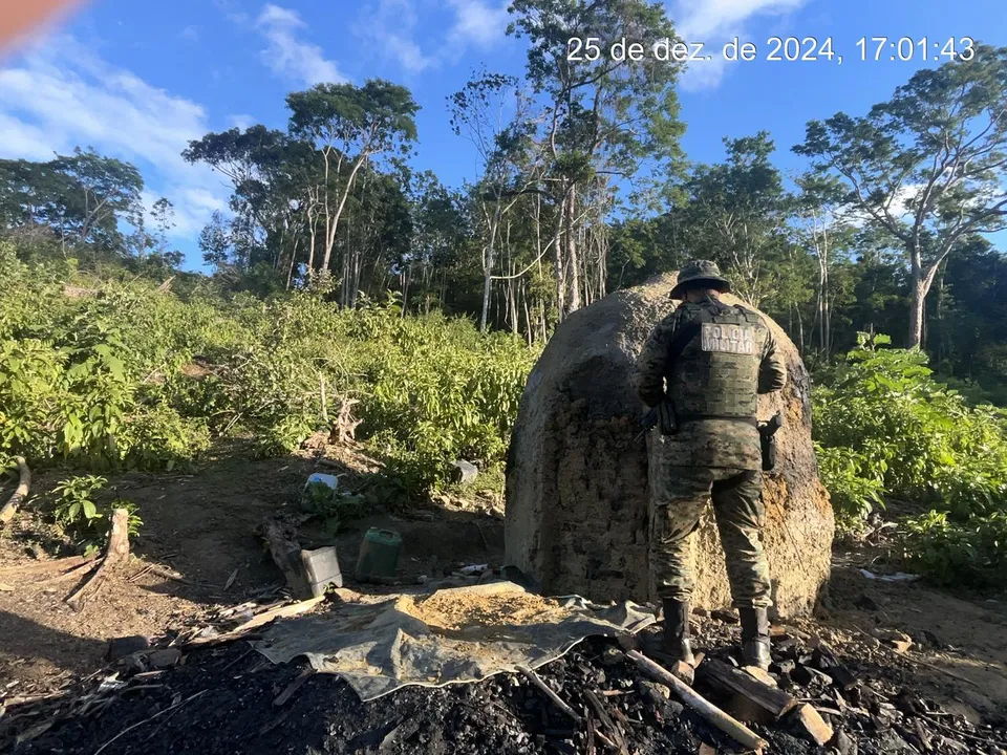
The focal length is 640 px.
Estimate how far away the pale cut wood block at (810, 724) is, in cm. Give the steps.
Edges: (796, 706), (829, 741)
Physical span ≈ 18.9 cm
Span in the image = √((829 − 796)² + (741 − 706)²) = 48 px
Distance from the camera = focal length × physical span / span in the image = 640 × 18.9 / 48 = 252.0 cm
